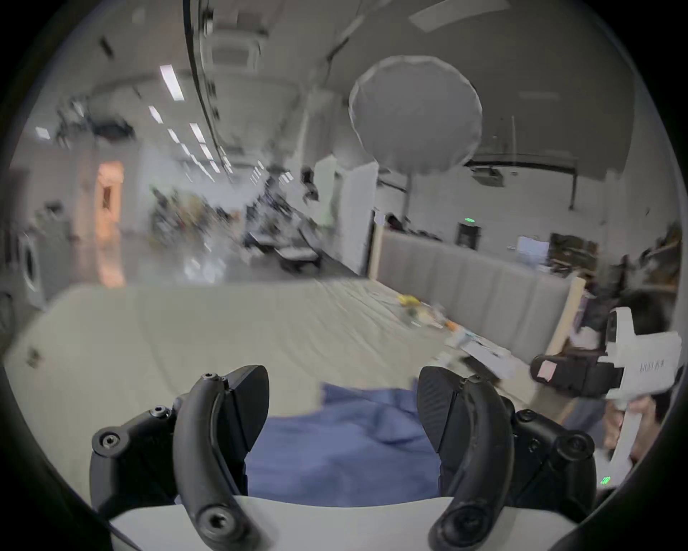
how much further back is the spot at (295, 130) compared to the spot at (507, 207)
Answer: 0.95 meters behind.
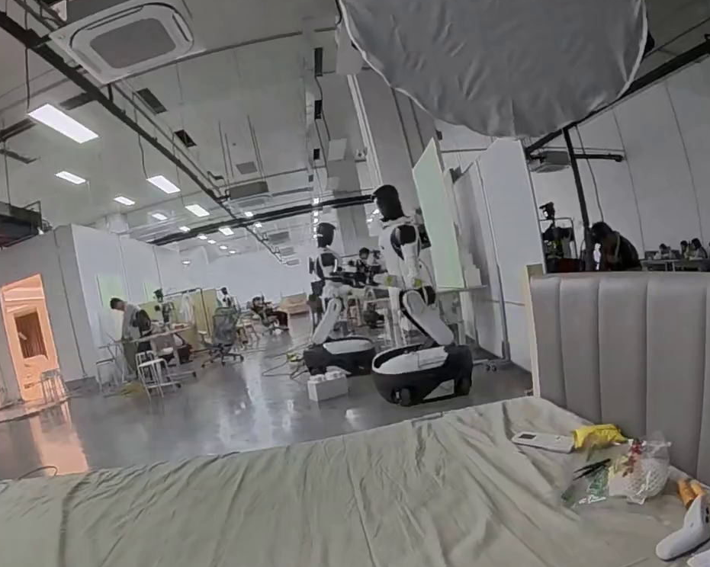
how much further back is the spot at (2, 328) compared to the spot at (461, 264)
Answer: 2.01 meters behind.
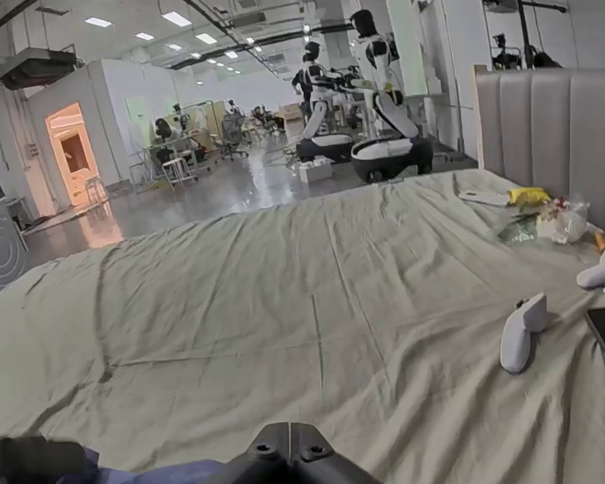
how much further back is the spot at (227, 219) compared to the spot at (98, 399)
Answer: 0.74 meters behind.
